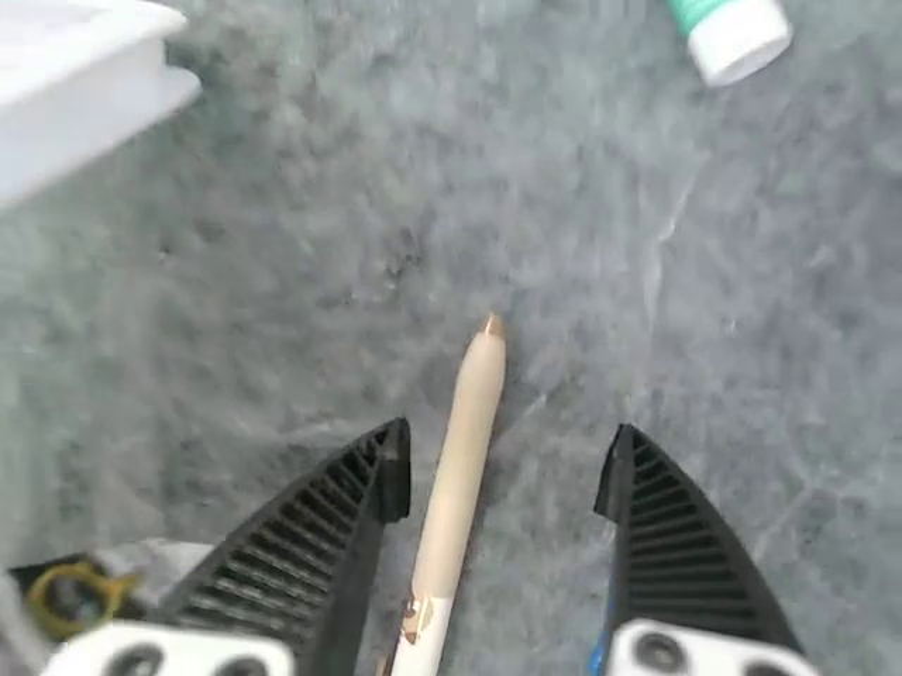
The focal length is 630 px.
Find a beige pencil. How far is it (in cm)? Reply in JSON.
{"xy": [468, 451], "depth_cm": 15.4}
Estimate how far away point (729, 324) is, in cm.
15.8
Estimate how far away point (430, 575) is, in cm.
15.1
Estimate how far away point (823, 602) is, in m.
0.151
